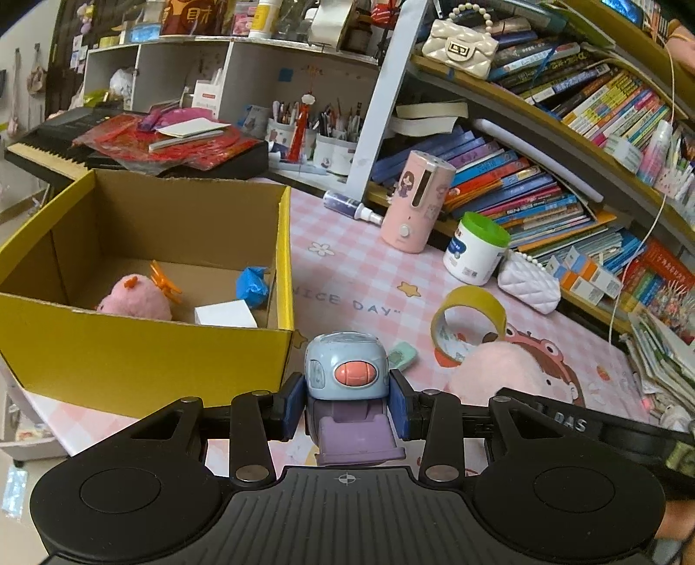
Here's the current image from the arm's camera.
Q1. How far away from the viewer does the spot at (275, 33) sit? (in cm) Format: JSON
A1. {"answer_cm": 55.4}

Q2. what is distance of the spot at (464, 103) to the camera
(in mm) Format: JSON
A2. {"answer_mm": 516}

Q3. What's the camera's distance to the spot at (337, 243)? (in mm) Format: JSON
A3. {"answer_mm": 503}

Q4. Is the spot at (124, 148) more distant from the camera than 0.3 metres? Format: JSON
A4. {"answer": true}

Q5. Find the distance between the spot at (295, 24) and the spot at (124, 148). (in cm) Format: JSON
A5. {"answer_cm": 48.3}

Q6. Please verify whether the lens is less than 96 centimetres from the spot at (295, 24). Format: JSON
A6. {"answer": true}

